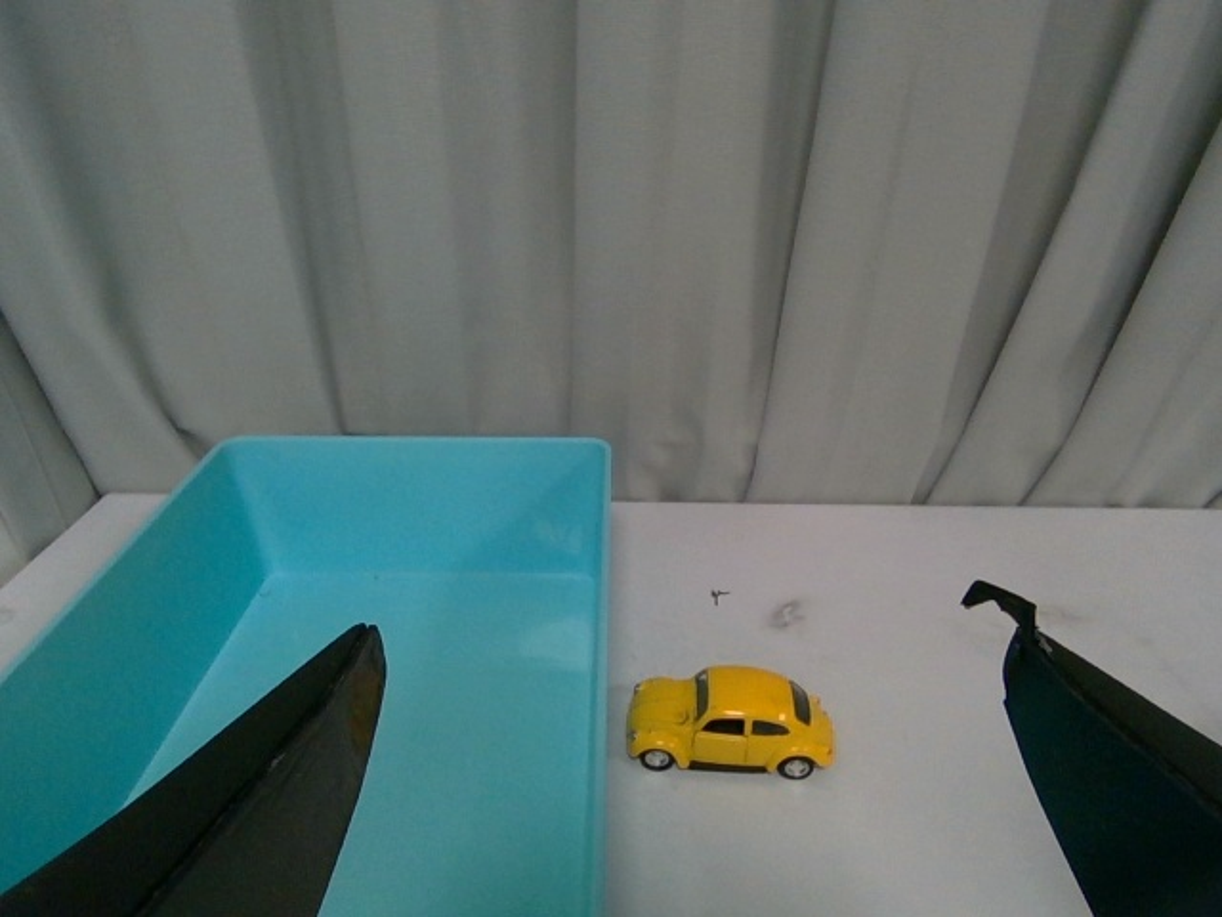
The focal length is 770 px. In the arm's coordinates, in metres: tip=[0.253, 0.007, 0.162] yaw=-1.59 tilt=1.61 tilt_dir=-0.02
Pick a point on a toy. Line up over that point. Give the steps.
Toy: pixel (728, 723)
Where the gripper would land: below the image
Offset right in the image ≈ 0.054 m
Offset up in the image ≈ 0.188 m
Image right, in the arm's axes = (cos(yaw), sin(yaw)) = (cos(-1.59), sin(-1.59)) = (-0.019, -1.000)
Image up, in the arm's axes = (-sin(yaw), cos(yaw)) = (1.000, -0.019)
Move = offset right · image right + offset up · image up = 0.054 · (-0.019, -1.000) + 0.188 · (1.000, -0.019) = (0.187, -0.058) m
Target = tip + move = (0.253, 0.007) + (0.187, -0.058) = (0.440, -0.051) m
Distance to move = √(0.187² + (-0.058)²) = 0.196 m
Already lined up (within 0.02 m)? 0.196 ≥ 0.02, so no
